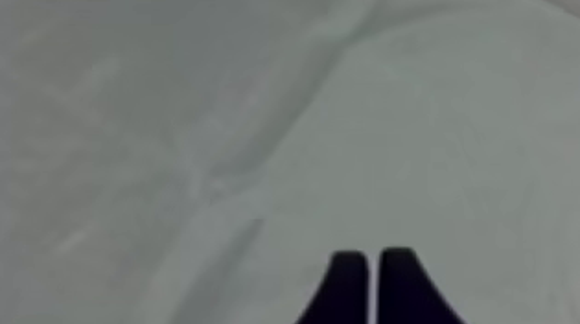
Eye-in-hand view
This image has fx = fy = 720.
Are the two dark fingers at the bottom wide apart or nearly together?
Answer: The two dark fingers are nearly together, with only a narrow gap between them.
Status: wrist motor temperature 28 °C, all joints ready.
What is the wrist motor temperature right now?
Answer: 28 °C
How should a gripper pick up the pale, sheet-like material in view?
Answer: Gently pinch a raised fold
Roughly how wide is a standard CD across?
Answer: About 12 centimetres
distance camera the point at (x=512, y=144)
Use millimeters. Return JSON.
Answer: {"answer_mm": 470}
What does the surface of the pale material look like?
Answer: It looks mostly plain, with soft creases running diagonally across it.
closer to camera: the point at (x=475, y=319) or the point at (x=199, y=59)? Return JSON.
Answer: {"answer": "point at (x=475, y=319)"}
